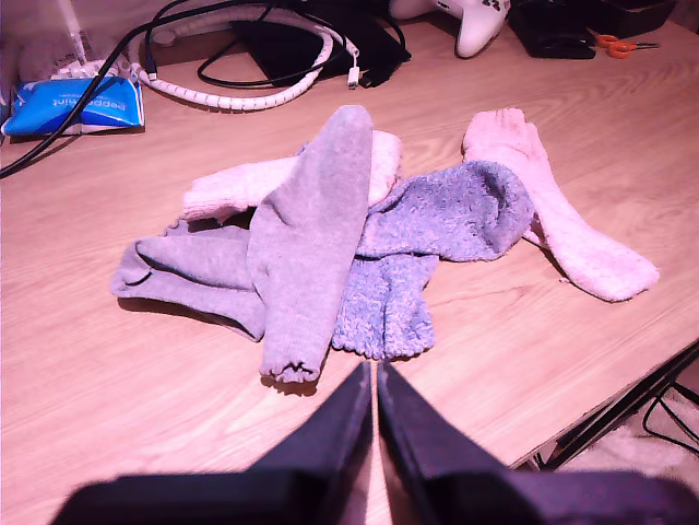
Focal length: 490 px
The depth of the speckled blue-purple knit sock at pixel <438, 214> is 41 centimetres.
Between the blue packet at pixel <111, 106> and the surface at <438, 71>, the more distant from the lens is the surface at <438, 71>.
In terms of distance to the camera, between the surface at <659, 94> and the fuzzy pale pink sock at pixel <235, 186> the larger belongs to the surface at <659, 94>.
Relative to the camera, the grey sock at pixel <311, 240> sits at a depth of 35 centimetres.
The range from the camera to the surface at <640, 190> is 45 centimetres.
